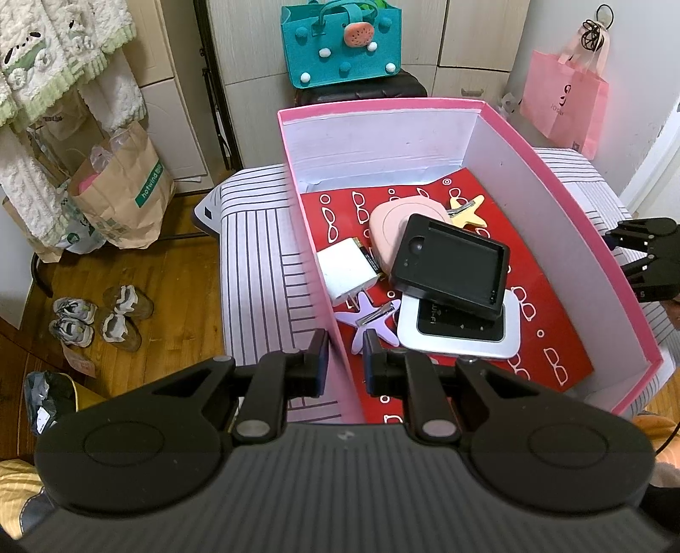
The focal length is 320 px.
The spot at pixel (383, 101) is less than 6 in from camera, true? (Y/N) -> N
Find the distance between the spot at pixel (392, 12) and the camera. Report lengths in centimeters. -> 59.5
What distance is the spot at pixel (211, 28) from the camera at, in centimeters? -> 65.1
